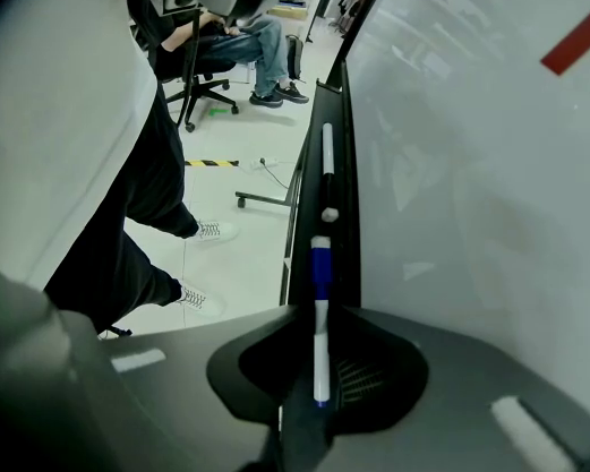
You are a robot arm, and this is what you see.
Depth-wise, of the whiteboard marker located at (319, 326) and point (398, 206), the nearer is point (398, 206).
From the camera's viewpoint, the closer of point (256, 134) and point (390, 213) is point (390, 213).
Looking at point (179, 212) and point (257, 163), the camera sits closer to point (179, 212).
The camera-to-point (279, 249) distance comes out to 89.8 cm.
